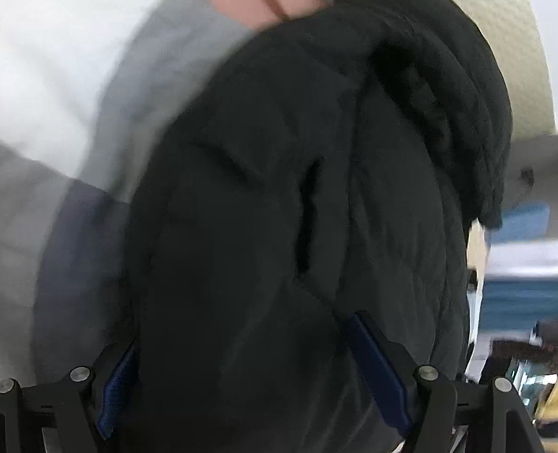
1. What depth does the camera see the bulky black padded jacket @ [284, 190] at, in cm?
about 11.7cm
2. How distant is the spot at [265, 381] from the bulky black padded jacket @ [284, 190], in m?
about 0.074m
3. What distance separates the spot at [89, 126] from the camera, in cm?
about 10.4cm
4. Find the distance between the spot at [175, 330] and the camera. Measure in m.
about 0.081m
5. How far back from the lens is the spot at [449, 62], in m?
about 0.208m
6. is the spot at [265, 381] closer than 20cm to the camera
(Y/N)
Y
